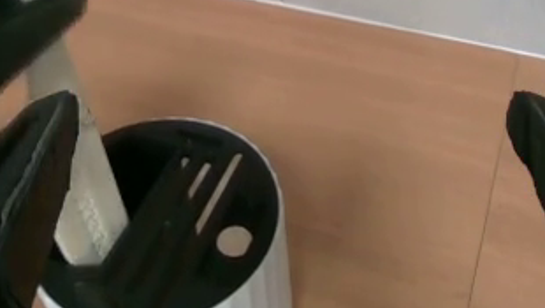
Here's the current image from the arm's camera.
> Could you work out the distance between the spot at pixel 454,78 and the black slotted lid at 178,219, in cm?
45.7 centimetres
> am i right that the spot at pixel 454,78 is further from camera than the black slotted lid at 178,219
yes
> Estimate the distance between the camera and the spot at pixel 34,154. Give it in cm.
10.2 centimetres
